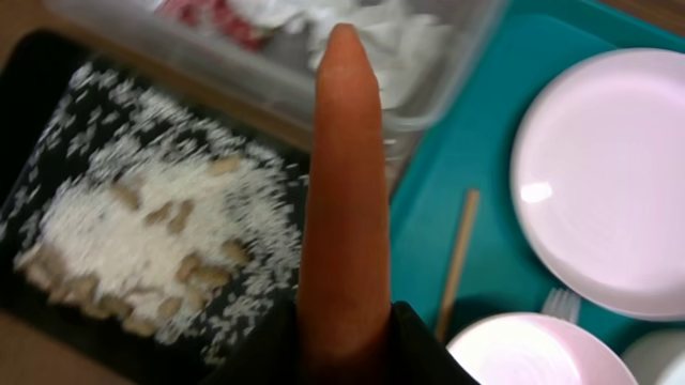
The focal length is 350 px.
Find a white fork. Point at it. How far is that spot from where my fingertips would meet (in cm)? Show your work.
Where the fingertips would meet: pixel (340, 316), depth ≈ 9.5 cm
White fork: pixel (562, 304), depth ≈ 25.0 cm
Ahead = object depth − fingertip depth = 25.0 − 9.5 = 15.5 cm
Right of the fingertips ≈ 16.0 cm
Down from the fingertips ≈ 4.7 cm
Total distance = √(ahead² + right² + down²) = √(15.5² + 16.0² + 4.7²) = 22.8 cm
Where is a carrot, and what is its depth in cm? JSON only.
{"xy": [344, 295], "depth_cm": 7.7}
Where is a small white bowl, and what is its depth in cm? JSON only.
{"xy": [519, 348], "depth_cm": 24.9}
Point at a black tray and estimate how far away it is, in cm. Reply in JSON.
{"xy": [48, 57], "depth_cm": 27.0}
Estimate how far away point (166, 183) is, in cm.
27.0
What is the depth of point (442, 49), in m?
0.265
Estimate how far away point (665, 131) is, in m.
0.256
